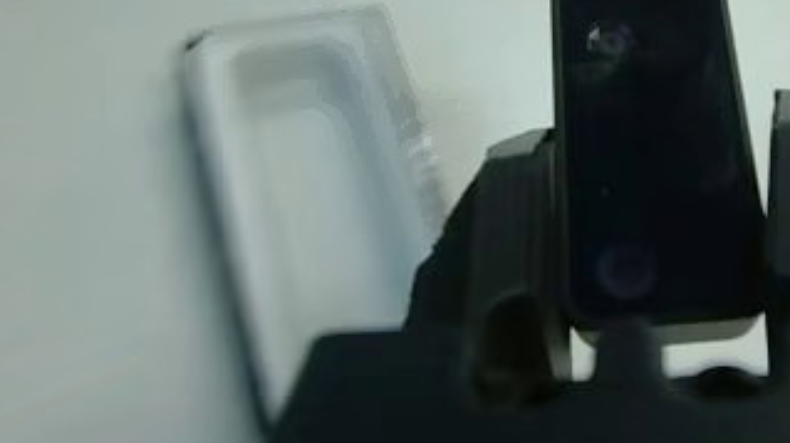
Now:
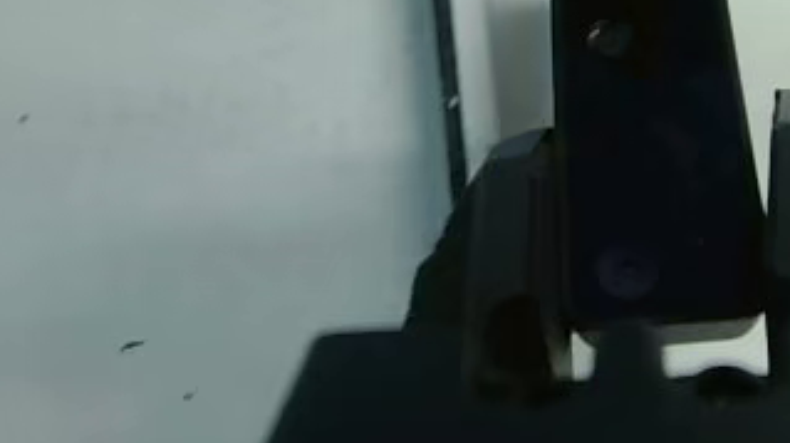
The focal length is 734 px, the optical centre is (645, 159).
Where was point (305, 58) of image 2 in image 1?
[88, 260]
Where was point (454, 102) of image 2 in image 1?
[222, 260]
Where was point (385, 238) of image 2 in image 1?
[176, 401]
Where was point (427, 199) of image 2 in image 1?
[214, 357]
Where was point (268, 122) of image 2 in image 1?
[55, 322]
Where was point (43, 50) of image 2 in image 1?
out of view
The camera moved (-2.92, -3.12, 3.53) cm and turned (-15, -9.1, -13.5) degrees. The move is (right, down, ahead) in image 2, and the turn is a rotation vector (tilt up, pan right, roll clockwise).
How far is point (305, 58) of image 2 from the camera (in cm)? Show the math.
Match in image 1: (88, 260)
Lens distortion: small
Without the rotation = (88, 260) rotated by (15, 9.1, 13.5) degrees = (258, -42)
Parallax in y = -42 - 58 = -100 px
Pixels from centre = -42 - 159 = -201 px
Depth = (focal length × move down - pixels from centre × move ahead) / parallax = (734 × (-3.12) - (-201) × 3.53) / (-100) = (-2290.08 - (-709.53)) / (-100) = -1580.55 / (-100) = 15.8 cm
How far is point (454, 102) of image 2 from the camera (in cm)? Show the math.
Match in image 1: (222, 260)
Lens distortion: small
Without the rotation = (222, 260) rotated by (15, 9.1, 13.5) degrees = (371, -15)
Parallax in y = -15 - 102 = -117 px
Pixels from centre = -15 - 159 = -174 px
Depth = (focal length × move down - pixels from centre × move ahead) / parallax = (734 × (-3.12) - (-174) × 3.53) / (-117) = (-2290.08 - (-614.22)) / (-117) = -1675.86 / (-117) = 14.3 cm
